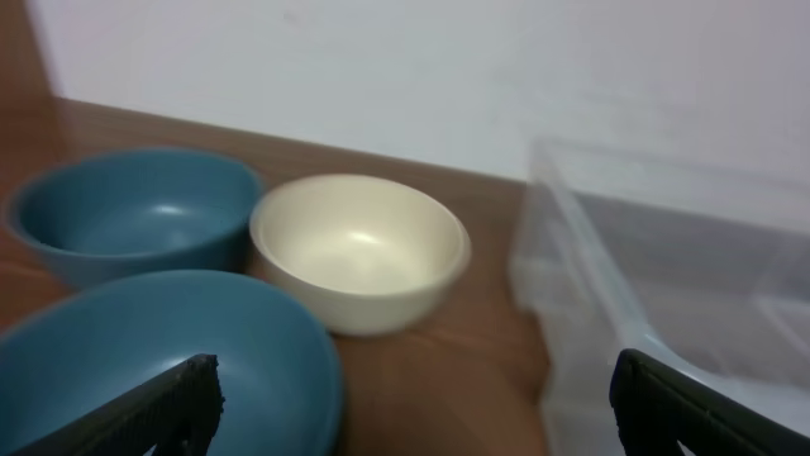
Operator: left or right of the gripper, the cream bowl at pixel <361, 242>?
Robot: My answer: left.
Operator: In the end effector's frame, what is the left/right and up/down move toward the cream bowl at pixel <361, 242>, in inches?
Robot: The gripper should go 1.8 in to the left and 4.7 in down.
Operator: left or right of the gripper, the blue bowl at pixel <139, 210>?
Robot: My answer: left.
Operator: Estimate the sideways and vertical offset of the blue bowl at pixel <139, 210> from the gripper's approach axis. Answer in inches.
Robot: The in-plane displacement from the gripper axis to the blue bowl at pixel <139, 210> amounts to 10.0 in to the left and 3.2 in down.
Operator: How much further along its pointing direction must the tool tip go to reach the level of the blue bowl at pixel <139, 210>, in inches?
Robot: Looks like 11.1 in.
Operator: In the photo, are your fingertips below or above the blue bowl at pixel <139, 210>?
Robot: The fingertips appear below the blue bowl at pixel <139, 210> in the photo.
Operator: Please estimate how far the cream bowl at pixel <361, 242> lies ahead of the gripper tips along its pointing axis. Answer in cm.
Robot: Estimated 29.1 cm.
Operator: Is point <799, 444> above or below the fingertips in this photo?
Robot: In the photo, point <799, 444> is below the fingertips.
